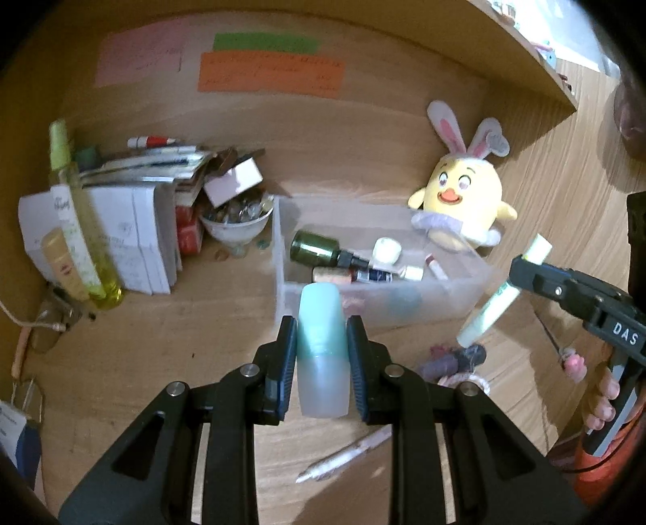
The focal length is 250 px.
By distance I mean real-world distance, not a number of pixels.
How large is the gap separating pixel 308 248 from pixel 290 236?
0.210 ft

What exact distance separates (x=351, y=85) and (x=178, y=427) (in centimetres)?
42.2

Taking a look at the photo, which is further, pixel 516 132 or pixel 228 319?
pixel 516 132

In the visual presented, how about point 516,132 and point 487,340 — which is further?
point 516,132

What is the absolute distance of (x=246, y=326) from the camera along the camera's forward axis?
244 mm

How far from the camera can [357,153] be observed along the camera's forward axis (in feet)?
1.287

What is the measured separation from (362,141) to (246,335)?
34.4cm

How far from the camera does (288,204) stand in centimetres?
31.4

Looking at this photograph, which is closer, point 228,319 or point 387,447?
point 387,447

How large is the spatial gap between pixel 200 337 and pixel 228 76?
33.5cm

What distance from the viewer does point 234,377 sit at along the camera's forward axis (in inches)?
2.91

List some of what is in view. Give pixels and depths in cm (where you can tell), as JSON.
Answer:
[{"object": "clear plastic bin", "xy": [282, 258]}, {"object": "yellow plush chick", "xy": [464, 201], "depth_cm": 35.1}, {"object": "teal-capped frosted bottle", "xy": [321, 347], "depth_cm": 10.7}]

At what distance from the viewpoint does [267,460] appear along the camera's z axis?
0.143m

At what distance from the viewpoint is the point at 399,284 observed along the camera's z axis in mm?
216

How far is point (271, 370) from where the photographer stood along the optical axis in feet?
0.264

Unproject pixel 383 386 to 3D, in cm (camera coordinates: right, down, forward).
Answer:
(2.0, 4.2, 7.3)

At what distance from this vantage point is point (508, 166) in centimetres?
35.1

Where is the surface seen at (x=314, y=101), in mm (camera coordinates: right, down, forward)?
(-12, -239, 318)
